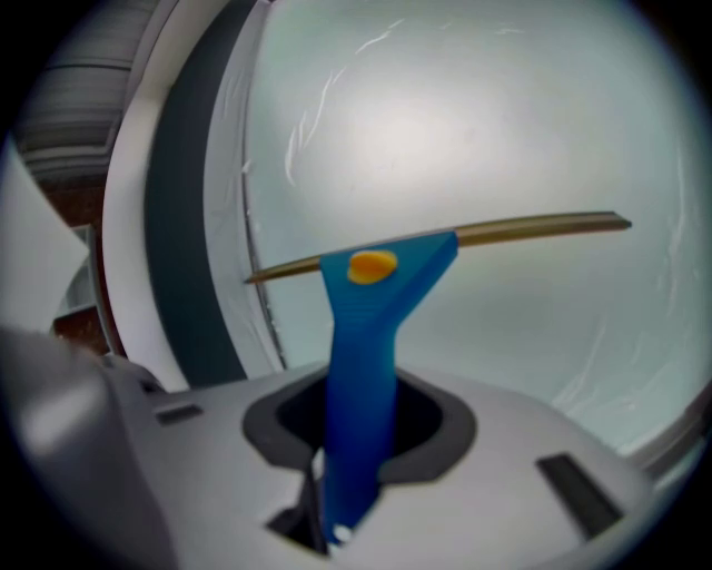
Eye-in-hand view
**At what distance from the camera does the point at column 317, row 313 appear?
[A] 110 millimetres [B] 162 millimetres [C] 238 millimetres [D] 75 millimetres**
B

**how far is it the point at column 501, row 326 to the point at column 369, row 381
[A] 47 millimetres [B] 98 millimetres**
B

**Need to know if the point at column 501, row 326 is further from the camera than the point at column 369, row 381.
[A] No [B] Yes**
B

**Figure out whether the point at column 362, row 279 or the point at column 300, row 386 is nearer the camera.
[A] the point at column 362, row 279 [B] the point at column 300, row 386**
B

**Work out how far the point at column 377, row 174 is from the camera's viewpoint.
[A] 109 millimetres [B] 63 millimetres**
A

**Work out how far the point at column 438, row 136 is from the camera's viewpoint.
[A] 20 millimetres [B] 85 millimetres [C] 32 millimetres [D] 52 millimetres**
B

